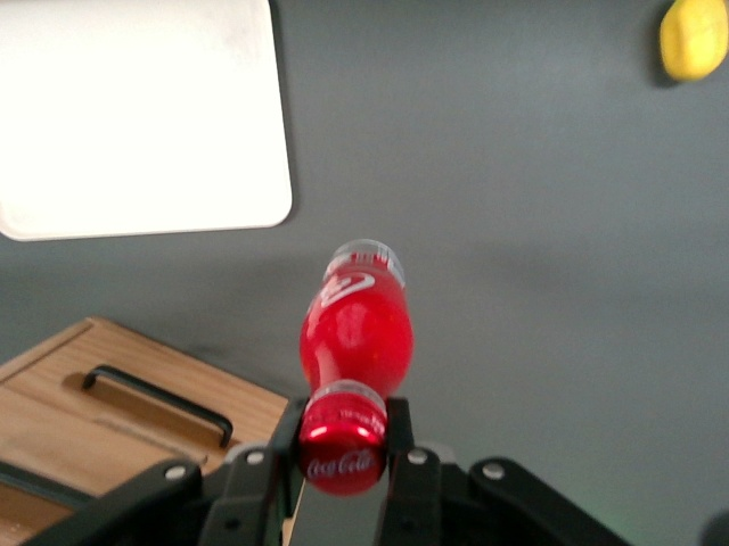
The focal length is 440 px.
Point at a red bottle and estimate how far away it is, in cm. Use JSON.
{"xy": [355, 344], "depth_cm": 16.8}
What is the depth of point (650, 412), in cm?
60.6
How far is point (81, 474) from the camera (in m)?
0.378
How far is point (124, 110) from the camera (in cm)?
50.0
